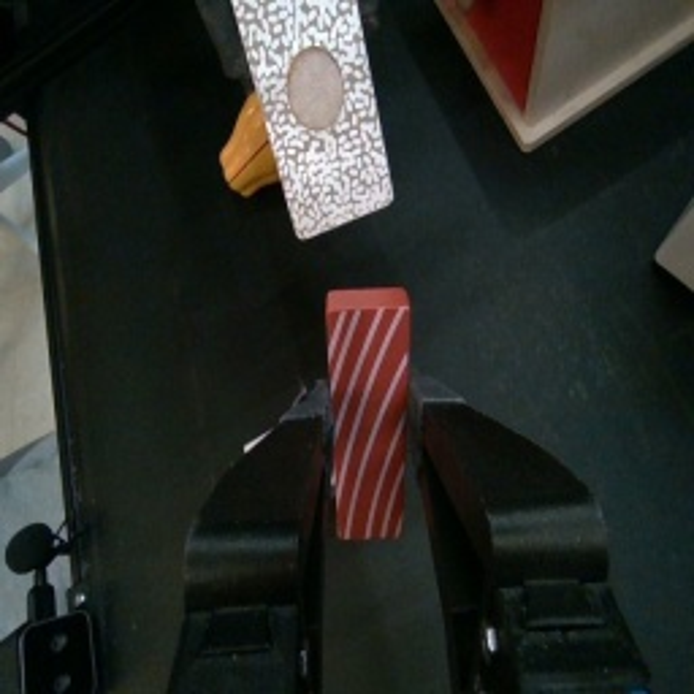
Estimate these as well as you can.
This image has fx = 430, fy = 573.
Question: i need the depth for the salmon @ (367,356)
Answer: Its depth is about 121 millimeters.

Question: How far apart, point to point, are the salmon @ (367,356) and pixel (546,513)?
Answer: The distance is about 60 millimeters.

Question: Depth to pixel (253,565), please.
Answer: Somewhere near 72 millimeters.

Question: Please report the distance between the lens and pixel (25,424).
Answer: It's about 364 millimeters away.

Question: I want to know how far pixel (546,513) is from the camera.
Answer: 72 millimeters, roughly.

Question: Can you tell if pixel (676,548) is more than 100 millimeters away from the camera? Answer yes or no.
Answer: yes

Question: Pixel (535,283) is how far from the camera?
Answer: Around 298 millimeters.

